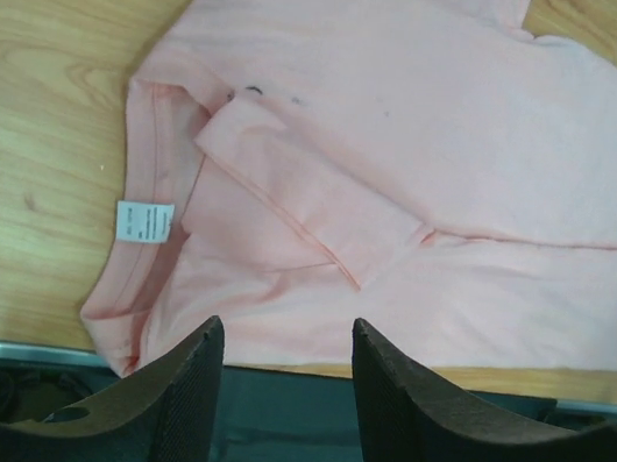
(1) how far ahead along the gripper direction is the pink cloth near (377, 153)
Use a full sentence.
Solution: Depth-wise, along the approach, the pink cloth near (377, 153) lies in front of the fingers by 21.1 cm.
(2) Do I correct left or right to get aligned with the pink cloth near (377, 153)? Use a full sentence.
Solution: The pink cloth near (377, 153) is positioned to the gripper's right.
